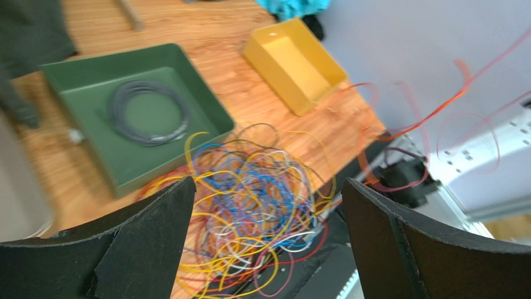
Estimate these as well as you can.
<question>With the camera turning rightward, would whatever is at the centre of the current view leave the shot earlier or later than the green tray @ <85, 79>?</question>
<answer>Later.</answer>
<question>If arms enter from the left and right edges of the photo and the nearer arm always does the grasp, should the right arm take the grey coil?</question>
<answer>No.</answer>
<question>Suppose the left side of the image were blacked out. Would the grey coil be hidden?</question>
<answer>Yes.</answer>
